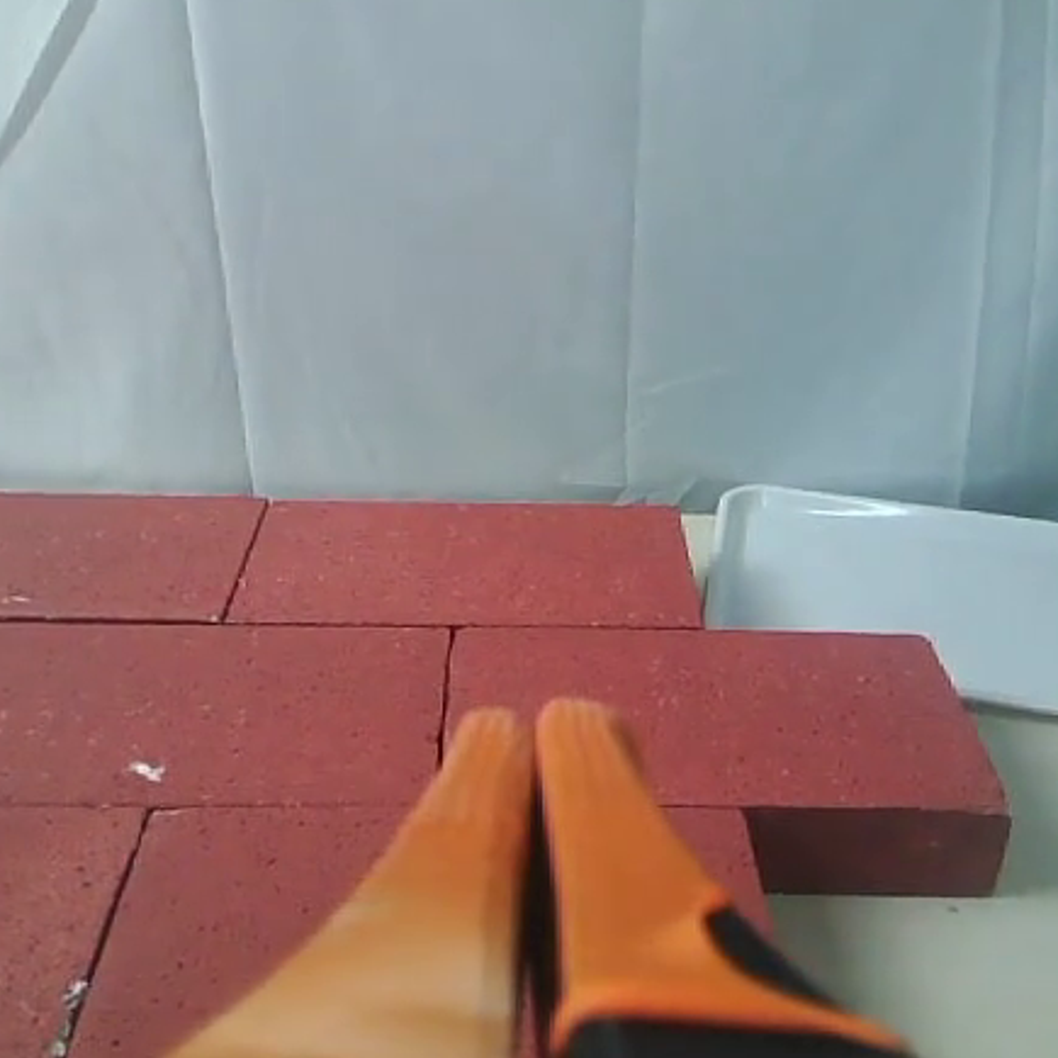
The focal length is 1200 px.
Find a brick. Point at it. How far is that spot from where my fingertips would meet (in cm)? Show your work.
Where the fingertips would meet: at (538, 798), depth ≈ 12.0 cm
Brick: at (331, 563), depth ≈ 63.4 cm
Ahead = object depth - fingertip depth = 63.4 - 12.0 = 51.4 cm
Right of the fingertips ≈ -11.2 cm
Down from the fingertips ≈ 1.2 cm
Total distance = sqrt(ahead^2 + right^2 + down^2) = sqrt(51.4^2 + (-11.2)^2 + 1.2^2) = 52.6 cm
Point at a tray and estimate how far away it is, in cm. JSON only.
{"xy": [1049, 618], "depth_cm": 70.0}
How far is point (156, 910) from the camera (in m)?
0.435
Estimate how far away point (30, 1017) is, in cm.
39.7
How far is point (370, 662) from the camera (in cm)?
56.3
